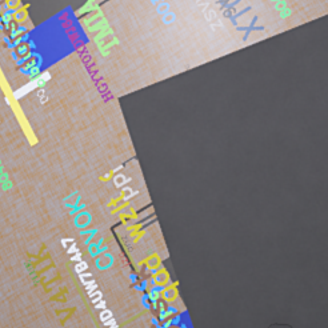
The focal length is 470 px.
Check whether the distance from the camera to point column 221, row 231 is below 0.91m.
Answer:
yes
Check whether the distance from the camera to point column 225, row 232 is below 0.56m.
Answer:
yes
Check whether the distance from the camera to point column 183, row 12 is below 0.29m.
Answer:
no
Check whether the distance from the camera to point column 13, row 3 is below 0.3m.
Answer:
no
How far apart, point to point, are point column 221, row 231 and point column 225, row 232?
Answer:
Just about 0.004m.
